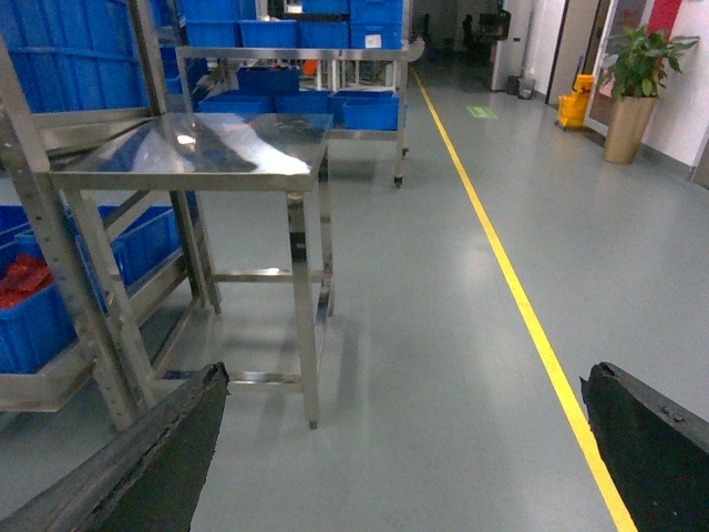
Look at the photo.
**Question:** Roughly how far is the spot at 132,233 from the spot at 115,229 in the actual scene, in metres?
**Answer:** 0.421 m

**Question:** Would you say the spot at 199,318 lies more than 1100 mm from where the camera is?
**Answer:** yes

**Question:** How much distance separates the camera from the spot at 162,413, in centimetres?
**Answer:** 8.0 cm

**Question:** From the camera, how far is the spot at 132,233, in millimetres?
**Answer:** 1443 mm

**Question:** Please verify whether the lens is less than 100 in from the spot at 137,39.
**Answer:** yes

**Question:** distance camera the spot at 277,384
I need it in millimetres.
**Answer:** 1204 mm

